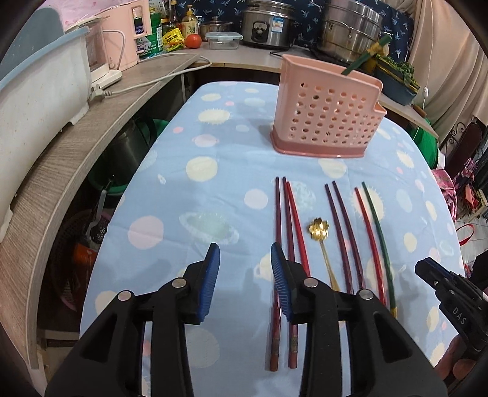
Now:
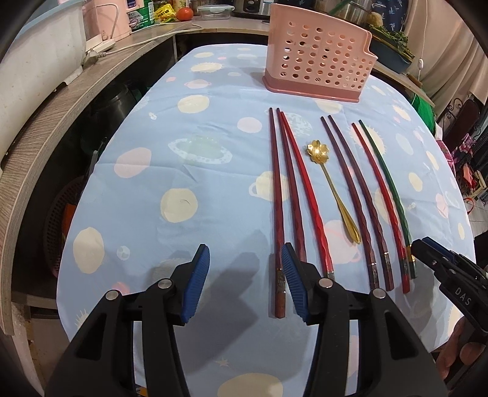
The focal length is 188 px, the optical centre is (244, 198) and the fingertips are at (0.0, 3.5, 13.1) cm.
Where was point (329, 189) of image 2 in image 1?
[325, 266]
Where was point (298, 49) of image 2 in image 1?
[308, 112]
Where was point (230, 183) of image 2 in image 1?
[236, 264]
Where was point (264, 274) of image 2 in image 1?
[261, 336]
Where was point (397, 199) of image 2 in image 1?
[388, 265]
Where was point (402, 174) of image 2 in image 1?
[397, 236]
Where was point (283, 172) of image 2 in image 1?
[284, 252]
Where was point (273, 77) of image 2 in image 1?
[281, 139]
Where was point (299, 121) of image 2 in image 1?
[303, 192]
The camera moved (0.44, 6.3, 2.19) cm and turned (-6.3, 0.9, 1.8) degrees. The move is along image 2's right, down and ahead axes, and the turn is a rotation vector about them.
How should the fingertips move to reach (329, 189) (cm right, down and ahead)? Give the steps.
In image 1: (325, 266)
Lens distortion: too large to triangulate
Estimated depth ~ 17.8 cm
Right of the camera ~ 8.7 cm
Down from the camera ~ -0.9 cm
From the fingertips = (right, down, depth) - fingertips = (8.7, -0.9, 17.8) - (0.0, 3.5, 13.1) = (8.7, -4.4, 4.7) cm
If I closed now, would that point be between the fingertips? no
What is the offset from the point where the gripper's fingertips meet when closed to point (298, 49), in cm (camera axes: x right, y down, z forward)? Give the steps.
In image 1: (308, 112)
Lens distortion: too large to triangulate
Estimated depth ~ 19.5 cm
Right of the camera ~ 7.6 cm
Down from the camera ~ -20.8 cm
From the fingertips = (right, down, depth) - fingertips = (7.6, -20.8, 19.5) - (0.0, 3.5, 13.1) = (7.6, -24.3, 6.4) cm
If I closed now, would that point be between the fingertips? no
